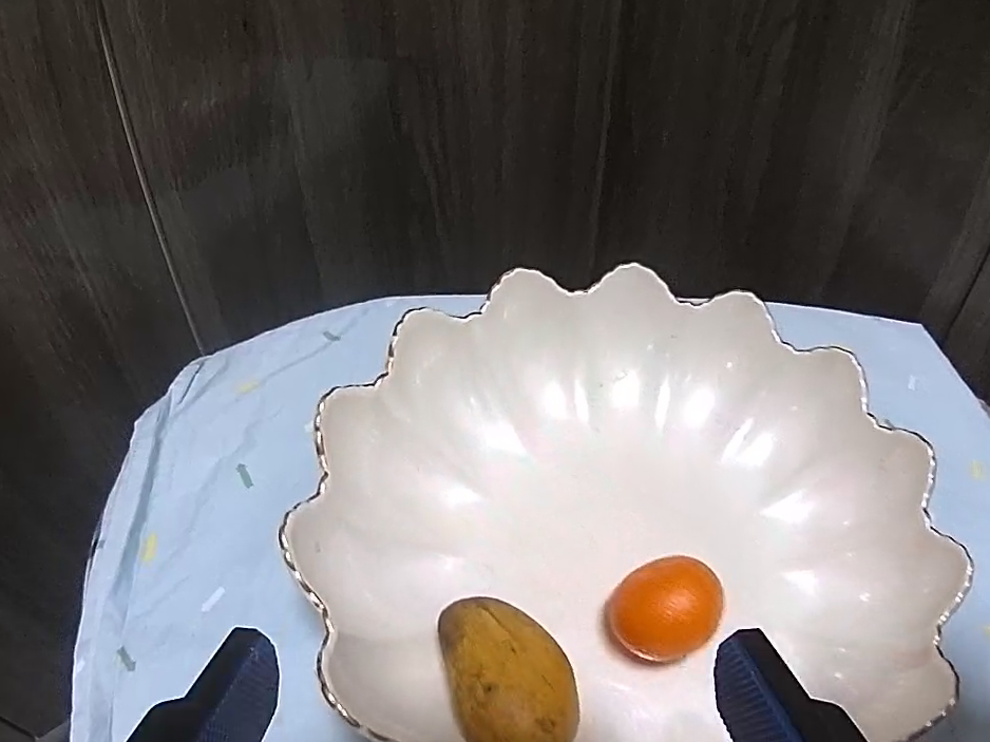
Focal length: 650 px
Would you say the small brownish-orange round fruit located at (664, 610) or the white scalloped bowl is farther from the camera?
=> The white scalloped bowl.
How wide must the gripper open to fit around the small brownish-orange round fruit located at (664, 610), in meters?
=> 0.049 meters.
how far the white scalloped bowl located at (547, 443) from the small brownish-orange round fruit located at (664, 610)
Give it in meters.
=> 0.116 meters.
